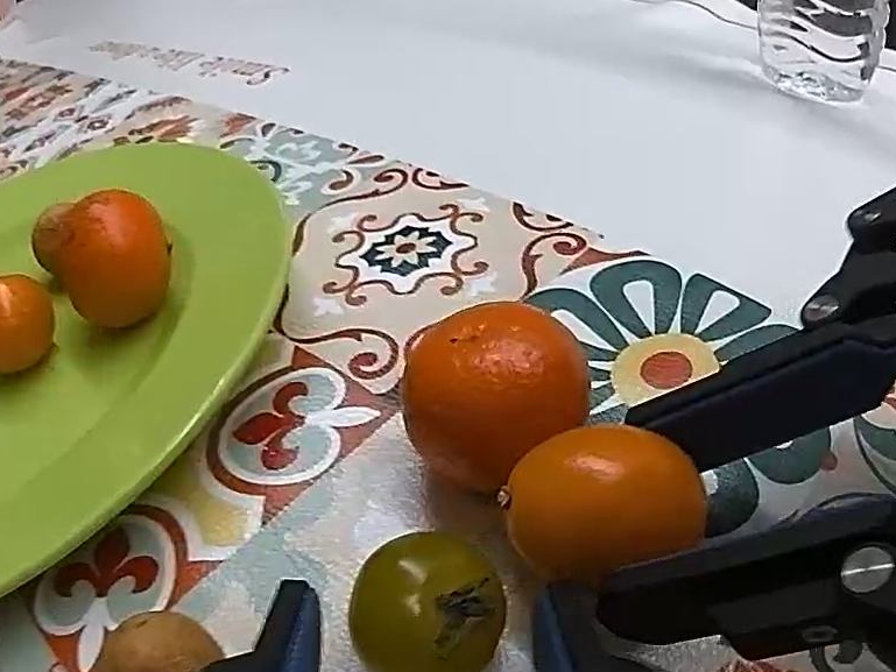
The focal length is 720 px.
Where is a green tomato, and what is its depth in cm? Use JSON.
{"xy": [427, 613], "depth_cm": 11.3}
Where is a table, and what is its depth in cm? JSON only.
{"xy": [550, 48], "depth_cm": 33.8}
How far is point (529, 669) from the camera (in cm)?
12.8
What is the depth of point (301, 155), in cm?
27.8
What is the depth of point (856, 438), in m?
0.15
